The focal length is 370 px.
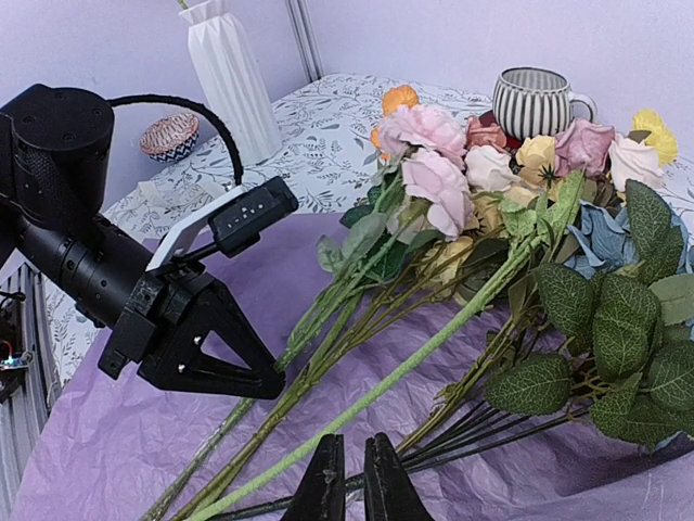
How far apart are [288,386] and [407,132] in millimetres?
211

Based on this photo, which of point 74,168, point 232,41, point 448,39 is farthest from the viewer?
point 448,39

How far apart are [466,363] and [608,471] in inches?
4.88

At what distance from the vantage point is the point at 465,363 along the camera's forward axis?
240 mm

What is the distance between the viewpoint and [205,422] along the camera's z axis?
0.803 ft

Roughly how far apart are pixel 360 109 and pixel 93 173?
49.2 cm

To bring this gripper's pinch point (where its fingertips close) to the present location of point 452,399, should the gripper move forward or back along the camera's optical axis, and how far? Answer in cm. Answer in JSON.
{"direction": "forward", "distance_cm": 11.7}

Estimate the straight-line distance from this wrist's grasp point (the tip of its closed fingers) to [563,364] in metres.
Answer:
0.125

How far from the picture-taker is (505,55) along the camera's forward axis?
0.459 metres

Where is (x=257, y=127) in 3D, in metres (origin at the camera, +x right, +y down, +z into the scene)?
(-0.125, -0.179, 0.474)

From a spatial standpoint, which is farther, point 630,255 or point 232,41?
point 232,41

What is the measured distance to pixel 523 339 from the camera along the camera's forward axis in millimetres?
220

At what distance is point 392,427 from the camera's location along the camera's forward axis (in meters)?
0.220

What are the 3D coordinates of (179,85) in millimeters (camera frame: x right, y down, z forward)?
(-322, -329, 599)

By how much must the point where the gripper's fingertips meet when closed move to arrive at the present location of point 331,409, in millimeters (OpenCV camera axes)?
(-13, 51, 144)

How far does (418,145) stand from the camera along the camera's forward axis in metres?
0.273

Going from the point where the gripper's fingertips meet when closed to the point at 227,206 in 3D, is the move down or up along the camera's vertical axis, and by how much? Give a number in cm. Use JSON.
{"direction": "up", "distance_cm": 8.2}

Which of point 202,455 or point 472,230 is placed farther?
point 472,230

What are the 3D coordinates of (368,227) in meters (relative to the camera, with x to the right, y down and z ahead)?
(0.013, -0.021, 0.251)

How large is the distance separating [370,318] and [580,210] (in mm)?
164

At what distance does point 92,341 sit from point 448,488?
0.370 m

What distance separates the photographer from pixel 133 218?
49.0 centimetres

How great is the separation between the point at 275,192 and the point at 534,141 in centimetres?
22.9

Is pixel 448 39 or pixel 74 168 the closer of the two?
pixel 74 168

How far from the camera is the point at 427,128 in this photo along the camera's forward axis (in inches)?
10.69

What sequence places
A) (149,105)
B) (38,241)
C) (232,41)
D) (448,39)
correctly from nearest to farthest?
(38,241), (232,41), (448,39), (149,105)

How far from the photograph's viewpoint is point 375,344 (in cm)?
26.6
